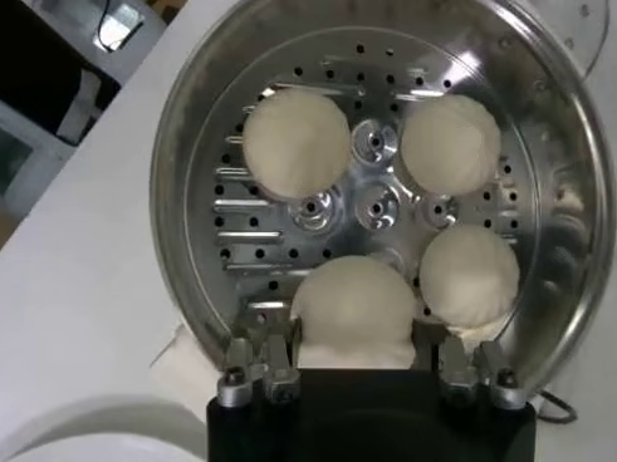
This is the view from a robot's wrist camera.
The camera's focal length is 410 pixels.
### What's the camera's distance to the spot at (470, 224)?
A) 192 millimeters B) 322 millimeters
B)

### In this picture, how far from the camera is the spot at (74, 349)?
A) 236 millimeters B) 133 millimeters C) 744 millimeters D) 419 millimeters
D)

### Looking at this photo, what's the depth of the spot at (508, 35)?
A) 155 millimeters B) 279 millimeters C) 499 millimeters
B)

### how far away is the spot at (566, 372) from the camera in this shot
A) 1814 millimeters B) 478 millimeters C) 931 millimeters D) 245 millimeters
B)

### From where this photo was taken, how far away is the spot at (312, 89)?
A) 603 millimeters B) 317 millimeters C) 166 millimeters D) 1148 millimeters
B)

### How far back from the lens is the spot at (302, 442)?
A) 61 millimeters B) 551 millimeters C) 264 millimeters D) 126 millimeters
D)

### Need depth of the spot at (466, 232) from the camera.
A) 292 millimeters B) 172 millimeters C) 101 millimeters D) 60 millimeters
A)

